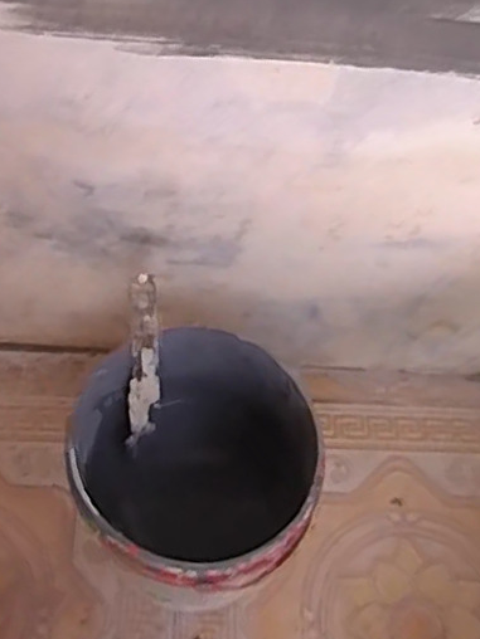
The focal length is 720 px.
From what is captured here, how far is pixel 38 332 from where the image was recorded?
2.333ft

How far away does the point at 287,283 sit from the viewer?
24.00 inches

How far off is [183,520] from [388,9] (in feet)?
1.929

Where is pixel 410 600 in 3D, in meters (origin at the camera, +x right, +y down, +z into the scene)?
(0.146, 0.239, 0.649)

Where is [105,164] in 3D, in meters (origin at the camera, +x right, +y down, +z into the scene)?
(-0.091, -0.107, 0.473)

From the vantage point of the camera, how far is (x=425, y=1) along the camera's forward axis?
35.0 cm

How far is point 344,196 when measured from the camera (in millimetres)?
500

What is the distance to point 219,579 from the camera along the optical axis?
48.1 cm

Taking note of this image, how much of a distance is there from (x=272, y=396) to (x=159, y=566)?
0.544 ft

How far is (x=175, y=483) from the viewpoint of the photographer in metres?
0.776

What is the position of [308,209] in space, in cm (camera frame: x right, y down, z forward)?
(4.9, -8.2, 51.7)

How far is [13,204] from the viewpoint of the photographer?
0.522 metres

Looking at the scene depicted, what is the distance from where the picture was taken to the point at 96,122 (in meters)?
0.436

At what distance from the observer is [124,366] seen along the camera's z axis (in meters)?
0.549

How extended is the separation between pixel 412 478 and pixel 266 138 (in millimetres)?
395
